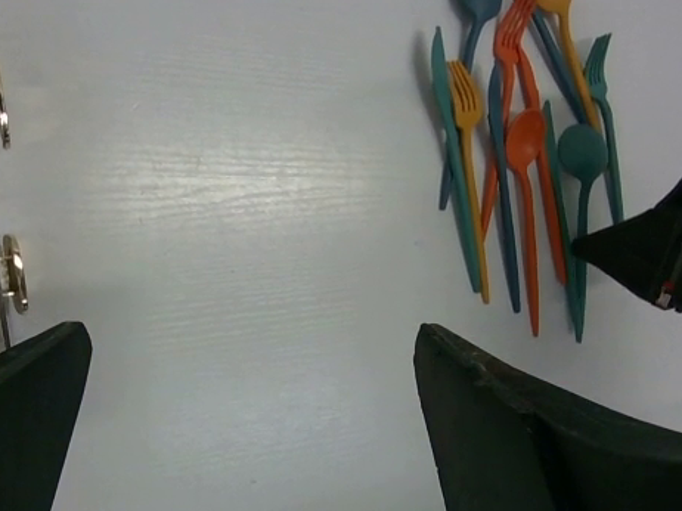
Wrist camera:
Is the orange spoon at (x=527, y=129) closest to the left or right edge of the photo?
right

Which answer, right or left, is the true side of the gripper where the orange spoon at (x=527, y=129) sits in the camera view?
right

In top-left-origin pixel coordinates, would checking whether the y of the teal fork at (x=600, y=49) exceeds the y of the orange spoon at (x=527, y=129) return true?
no

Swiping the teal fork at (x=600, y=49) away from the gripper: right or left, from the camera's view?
right

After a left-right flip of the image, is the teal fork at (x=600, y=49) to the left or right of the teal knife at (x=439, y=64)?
left

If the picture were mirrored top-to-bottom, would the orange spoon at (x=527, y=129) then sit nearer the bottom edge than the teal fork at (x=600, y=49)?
no

